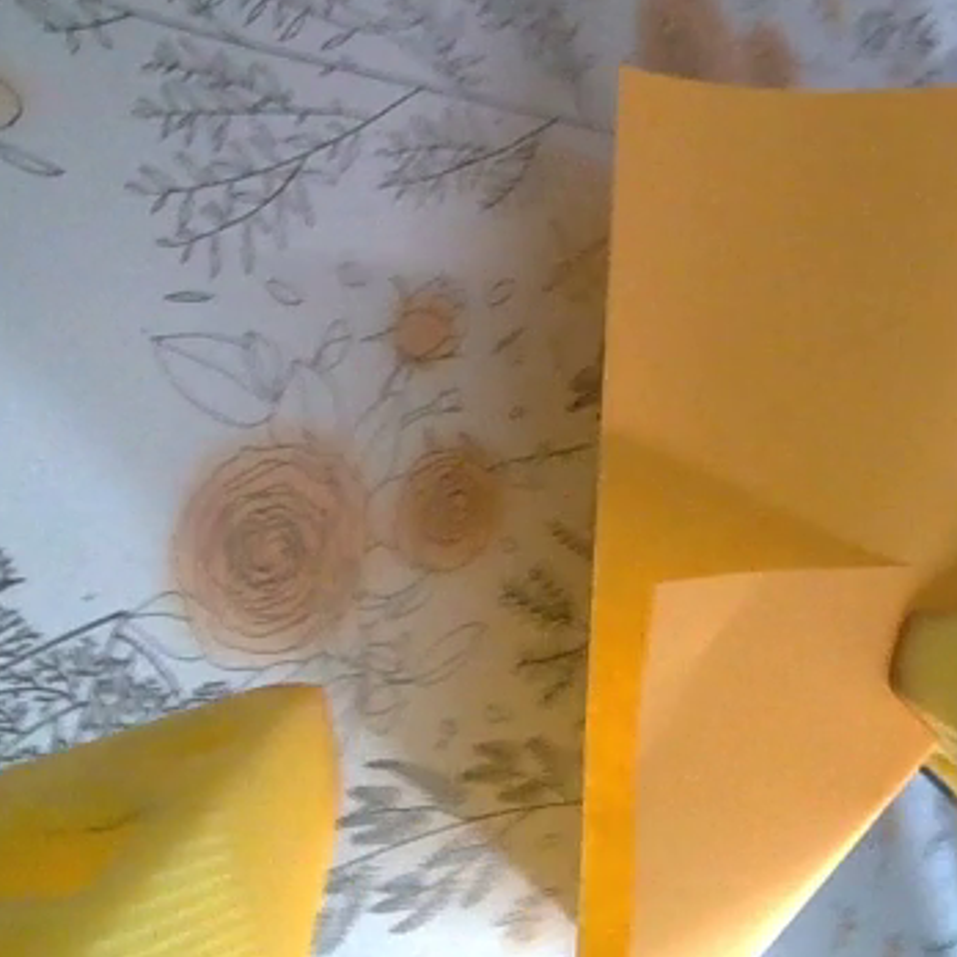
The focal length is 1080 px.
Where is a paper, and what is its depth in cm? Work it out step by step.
Position in the image: (842, 309)
Endpoints: (819, 885), (859, 91)
Size in the image = √((859 - 819)² + (885 - 91)²) = 795 px
Actual size ≈ 14.8 cm
Distance from the camera = focal length · actual size / size in the image = 1080 · 14.8 / 795 = 20.1 cm
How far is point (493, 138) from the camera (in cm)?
24.3
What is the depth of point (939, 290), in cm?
20.6
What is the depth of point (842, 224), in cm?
20.8
